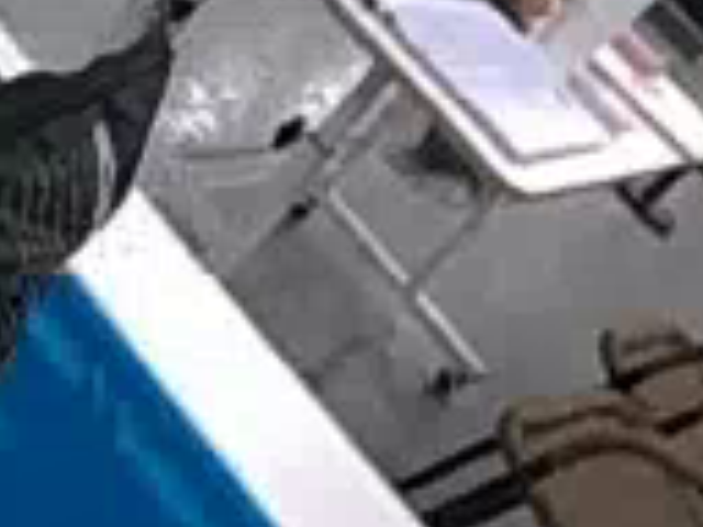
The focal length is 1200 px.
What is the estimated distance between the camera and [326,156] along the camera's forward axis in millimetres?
1248

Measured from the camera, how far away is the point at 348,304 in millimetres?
2316

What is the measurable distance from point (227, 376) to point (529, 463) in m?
0.848

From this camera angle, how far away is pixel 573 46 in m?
1.568

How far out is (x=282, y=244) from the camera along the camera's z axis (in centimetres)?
231.3

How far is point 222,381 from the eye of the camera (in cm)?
44.7

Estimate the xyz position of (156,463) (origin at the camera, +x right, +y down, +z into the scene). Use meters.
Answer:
(-0.044, 0.046, 0.277)

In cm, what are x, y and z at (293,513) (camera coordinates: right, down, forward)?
(-1.9, 8.6, 41.7)

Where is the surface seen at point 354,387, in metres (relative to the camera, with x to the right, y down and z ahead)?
(0.008, 0.217, 2.115)

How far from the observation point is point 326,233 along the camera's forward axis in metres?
2.478

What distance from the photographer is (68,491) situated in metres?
0.280

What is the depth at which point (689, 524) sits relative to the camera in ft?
5.222

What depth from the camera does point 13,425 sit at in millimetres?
285
